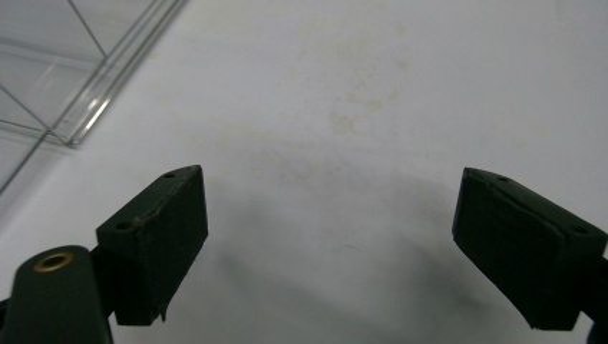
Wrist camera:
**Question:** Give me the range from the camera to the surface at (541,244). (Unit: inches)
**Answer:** It's 2.6 inches away.

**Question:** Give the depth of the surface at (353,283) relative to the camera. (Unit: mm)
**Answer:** Around 106 millimetres.

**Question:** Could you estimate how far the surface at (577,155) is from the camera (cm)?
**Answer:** The surface at (577,155) sits about 13.5 centimetres away.

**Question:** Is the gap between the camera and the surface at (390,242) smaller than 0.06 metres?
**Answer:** no

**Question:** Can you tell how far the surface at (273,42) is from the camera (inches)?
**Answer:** 6.4 inches, roughly.

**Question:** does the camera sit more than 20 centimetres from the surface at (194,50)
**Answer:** no

